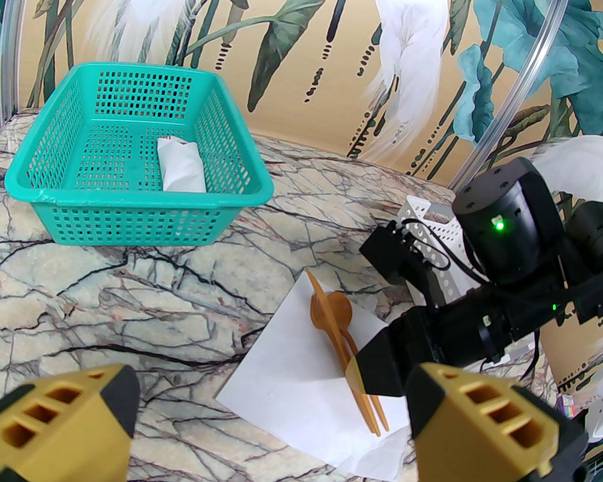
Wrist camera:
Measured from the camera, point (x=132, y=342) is 0.250 m away.
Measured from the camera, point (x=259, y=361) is 0.283 m away.
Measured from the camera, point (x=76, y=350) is 0.219 m away.
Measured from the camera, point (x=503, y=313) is 0.165 m away.
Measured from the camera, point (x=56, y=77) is 0.427 m away.
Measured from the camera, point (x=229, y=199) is 0.269 m away.
